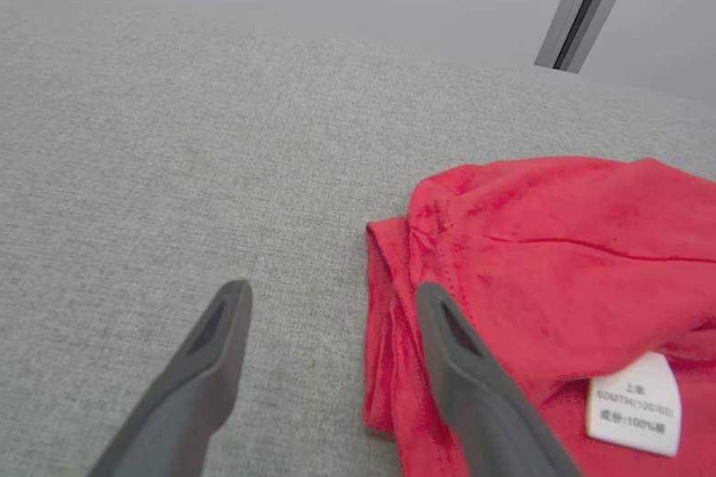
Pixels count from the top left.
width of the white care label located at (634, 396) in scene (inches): 1
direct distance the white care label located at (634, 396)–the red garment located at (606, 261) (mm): 55
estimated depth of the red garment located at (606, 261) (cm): 16
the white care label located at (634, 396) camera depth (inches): 5
